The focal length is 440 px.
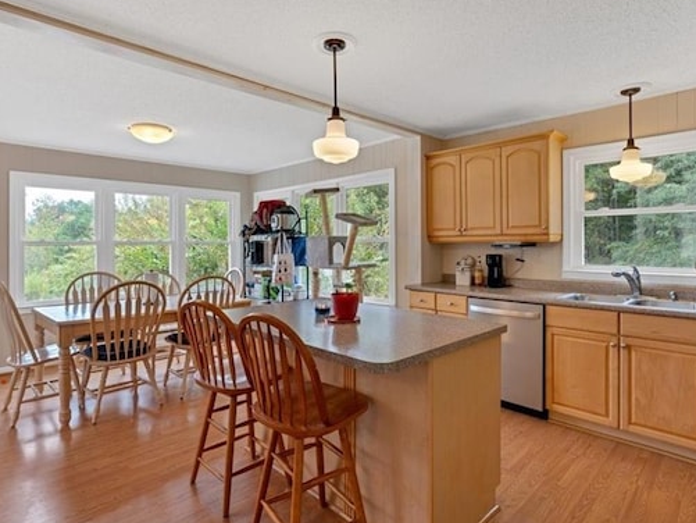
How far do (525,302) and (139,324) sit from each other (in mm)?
2878

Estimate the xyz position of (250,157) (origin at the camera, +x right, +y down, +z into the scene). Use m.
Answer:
(-1.19, -1.27, 5.35)

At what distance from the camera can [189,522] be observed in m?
2.03

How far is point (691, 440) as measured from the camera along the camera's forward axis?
2.54 metres

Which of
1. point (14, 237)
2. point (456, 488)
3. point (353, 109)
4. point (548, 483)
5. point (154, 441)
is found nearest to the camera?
point (456, 488)

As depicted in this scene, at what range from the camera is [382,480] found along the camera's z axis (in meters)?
1.87

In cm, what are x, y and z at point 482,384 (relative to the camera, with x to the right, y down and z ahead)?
(59, 54, 195)

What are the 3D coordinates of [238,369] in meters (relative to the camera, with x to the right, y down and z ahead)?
(-0.65, 0.64, 2.62)

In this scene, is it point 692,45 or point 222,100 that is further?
point 222,100

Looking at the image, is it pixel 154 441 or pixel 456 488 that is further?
pixel 154 441

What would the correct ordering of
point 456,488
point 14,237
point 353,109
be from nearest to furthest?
point 456,488, point 353,109, point 14,237

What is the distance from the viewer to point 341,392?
6.38 feet

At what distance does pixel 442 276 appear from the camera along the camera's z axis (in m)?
4.38

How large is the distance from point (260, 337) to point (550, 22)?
79.0 inches

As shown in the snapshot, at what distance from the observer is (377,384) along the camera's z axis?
6.17 feet

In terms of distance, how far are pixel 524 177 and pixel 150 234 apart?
4296 millimetres

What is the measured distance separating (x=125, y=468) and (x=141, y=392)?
1.39m

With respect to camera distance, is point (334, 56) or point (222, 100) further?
point (222, 100)

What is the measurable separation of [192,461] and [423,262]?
2548 mm

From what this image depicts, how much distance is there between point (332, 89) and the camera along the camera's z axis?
301 centimetres

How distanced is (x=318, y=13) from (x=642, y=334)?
8.46ft

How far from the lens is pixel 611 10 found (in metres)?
2.01

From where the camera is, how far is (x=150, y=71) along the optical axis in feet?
9.01
